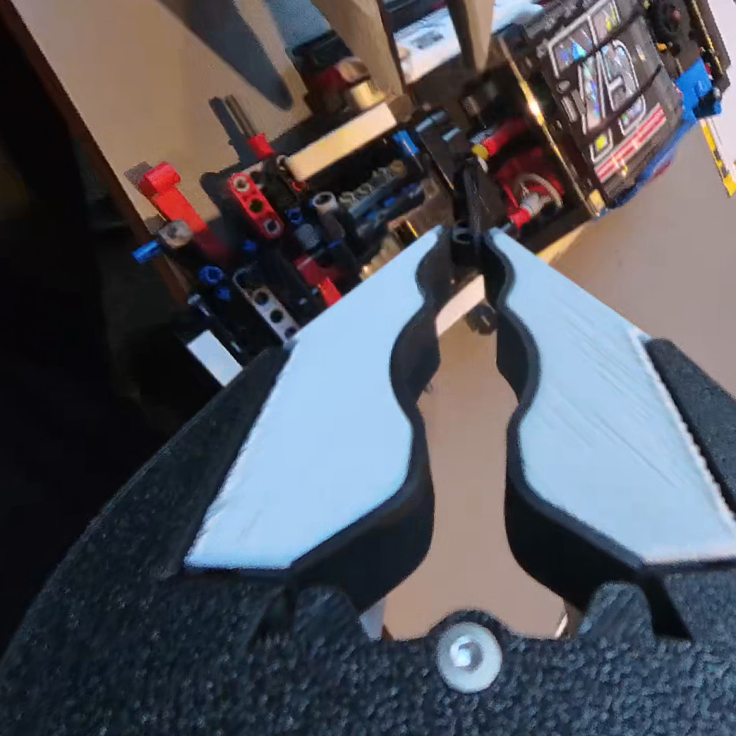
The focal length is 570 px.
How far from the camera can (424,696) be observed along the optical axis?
0.053 m

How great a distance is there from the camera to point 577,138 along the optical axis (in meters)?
0.188

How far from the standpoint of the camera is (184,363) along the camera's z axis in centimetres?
60.8

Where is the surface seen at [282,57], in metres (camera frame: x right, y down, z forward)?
(-0.031, -0.119, 0.212)

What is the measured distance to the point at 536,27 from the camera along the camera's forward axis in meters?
0.174

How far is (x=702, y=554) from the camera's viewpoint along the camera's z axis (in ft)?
0.203

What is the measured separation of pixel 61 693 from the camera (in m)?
0.063

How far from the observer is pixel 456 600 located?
278mm

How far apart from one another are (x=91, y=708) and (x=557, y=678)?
1.66 inches

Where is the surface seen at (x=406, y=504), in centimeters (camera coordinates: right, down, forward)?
(0.6, 1.6, 7.3)

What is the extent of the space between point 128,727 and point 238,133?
0.194 m

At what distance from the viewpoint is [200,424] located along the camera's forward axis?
88 millimetres

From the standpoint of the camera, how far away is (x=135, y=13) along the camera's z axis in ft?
0.628

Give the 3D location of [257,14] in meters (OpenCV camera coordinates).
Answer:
(-0.039, -0.132, 0.206)
